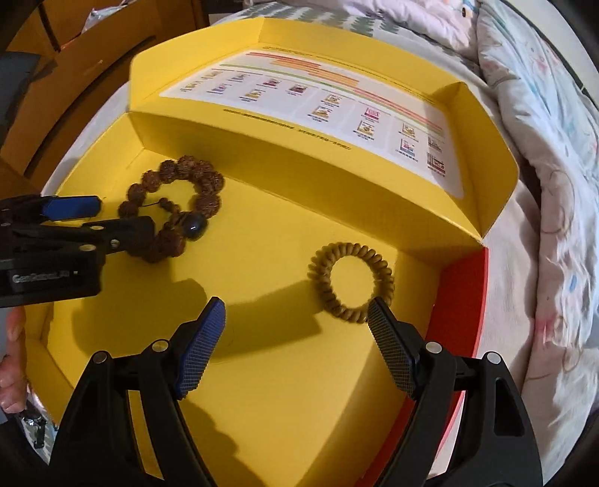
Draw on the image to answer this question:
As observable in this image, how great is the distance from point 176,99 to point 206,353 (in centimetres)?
20.0

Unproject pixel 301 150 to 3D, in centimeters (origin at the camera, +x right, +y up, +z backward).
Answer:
(0.4, 5.5, -13.4)

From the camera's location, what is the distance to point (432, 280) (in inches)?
6.28

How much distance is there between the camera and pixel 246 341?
0.441ft

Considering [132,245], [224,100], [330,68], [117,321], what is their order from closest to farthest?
[132,245] → [117,321] → [224,100] → [330,68]

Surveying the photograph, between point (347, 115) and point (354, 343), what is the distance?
0.17m

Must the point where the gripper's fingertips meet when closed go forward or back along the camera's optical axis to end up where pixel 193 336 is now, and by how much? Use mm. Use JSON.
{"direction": "back", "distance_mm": 52}

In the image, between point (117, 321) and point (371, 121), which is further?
point (371, 121)

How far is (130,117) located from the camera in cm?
16.0

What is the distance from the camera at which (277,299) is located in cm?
14.7

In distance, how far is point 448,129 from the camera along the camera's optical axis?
0.19m

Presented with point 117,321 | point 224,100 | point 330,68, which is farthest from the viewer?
point 330,68

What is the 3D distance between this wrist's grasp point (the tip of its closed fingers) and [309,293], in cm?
2.2

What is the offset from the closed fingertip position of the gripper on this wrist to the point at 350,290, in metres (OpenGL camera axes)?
(0.036, 0.003, -0.023)

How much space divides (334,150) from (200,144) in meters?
0.10

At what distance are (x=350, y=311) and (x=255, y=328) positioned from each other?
2.40 inches

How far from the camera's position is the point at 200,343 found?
0.261 feet

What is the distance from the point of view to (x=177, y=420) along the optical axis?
0.04m

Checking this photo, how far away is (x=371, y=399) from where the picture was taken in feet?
0.40

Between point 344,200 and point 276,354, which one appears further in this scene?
point 344,200

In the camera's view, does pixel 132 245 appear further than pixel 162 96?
No

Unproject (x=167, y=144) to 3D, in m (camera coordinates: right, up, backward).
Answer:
(-0.118, 0.089, -0.177)

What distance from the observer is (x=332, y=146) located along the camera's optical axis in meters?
0.14

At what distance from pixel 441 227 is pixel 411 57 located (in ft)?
0.88

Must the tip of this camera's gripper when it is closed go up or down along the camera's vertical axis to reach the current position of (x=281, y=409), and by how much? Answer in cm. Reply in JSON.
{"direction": "down", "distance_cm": 6.9}

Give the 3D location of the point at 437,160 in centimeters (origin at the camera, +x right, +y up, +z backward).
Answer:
(11.3, 6.4, -15.2)

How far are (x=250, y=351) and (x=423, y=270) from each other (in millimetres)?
140
